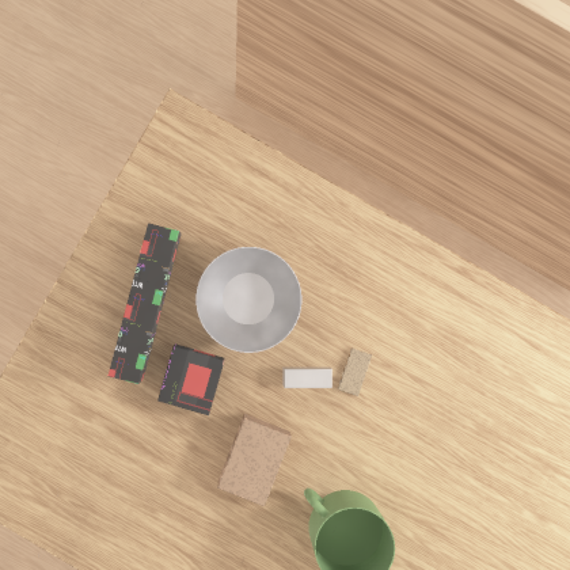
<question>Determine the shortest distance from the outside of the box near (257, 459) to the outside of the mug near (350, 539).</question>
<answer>0.036m</answer>
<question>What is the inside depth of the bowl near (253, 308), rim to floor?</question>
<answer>0.038m</answer>
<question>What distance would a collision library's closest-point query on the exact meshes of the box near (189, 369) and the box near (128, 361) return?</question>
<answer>0.024m</answer>
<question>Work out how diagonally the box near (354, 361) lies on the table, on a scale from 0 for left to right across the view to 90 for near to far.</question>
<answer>71 degrees</answer>
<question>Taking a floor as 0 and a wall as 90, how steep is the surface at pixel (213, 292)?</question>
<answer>49 degrees</answer>
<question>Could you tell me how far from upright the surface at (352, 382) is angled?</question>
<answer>90 degrees</answer>
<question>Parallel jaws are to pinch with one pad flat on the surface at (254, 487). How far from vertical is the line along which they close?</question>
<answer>0 degrees</answer>
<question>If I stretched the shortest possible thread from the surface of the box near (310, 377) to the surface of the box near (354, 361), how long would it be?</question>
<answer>0.009m</answer>
